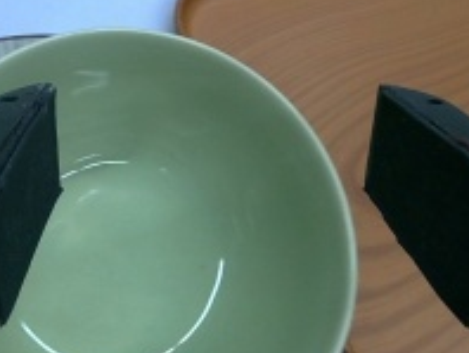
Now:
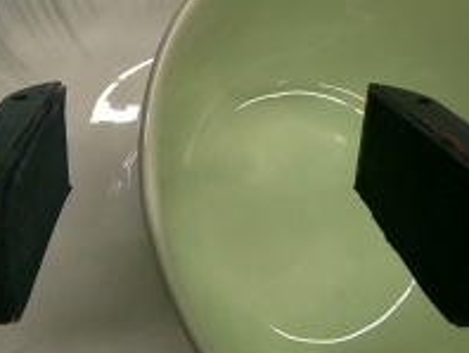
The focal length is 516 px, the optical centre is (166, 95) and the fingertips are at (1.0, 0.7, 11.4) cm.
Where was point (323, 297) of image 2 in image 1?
[135, 333]
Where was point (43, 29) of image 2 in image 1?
out of view
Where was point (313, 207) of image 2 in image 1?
[120, 258]
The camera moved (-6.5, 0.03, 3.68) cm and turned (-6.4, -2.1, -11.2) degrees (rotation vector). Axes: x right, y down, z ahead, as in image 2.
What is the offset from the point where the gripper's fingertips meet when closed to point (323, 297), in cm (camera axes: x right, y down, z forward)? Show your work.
Match in image 1: (135, 333)
Lens distortion: small
Corrected for the turn = (135, 333) rotated by (6.4, 2.1, 11.2) degrees = (117, 258)
Shift in x = 117 - 323 = -206 px
Pixels from centre = 117 - 166 = -49 px
Depth = (focal length * move right - pixels from centre * move ahead) / shift = (516 * (-6.5) - (-49) * 3.68) / (-206) = (-3354 - (-180.32)) / (-206) = -3173.68 / (-206) = 15.4 cm
Right of the camera = (x - centre x) * depth / focal length = (323 - 166) * 15.4 / 516 = 4.7 cm
Down from the camera = (y - centre y) * depth / focal length = (297 - 95) * 15.4 / 516 = 6.0 cm
Offset = (right, down, depth) - fingertips = (4.7, 6.0, 15.4) - (1.0, 0.7, 11.4) = (3.7, 5.3, 4.0) cm
Between the fingers? no
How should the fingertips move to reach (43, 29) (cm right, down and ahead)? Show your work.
Match in image 1: out of view, so can't triangulate
Depth: about 15.8 cm
Right of the camera = (x - centre x) * depth / focal length = (43 - 166) * 15.8 / 516 = -3.8 cm
Down from the camera = (y - centre y) * depth / focal length = (29 - 95) * 15.8 / 516 = -2.0 cm
Offset = (right, down, depth) - fingertips = (-3.8, -2.0, 15.8) - (1.0, 0.7, 11.4) = (-4.8, -2.7, 4.4) cm
Between the fingers? no
